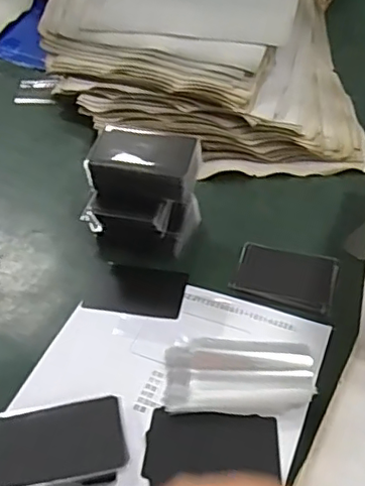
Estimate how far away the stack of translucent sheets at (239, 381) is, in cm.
46.4
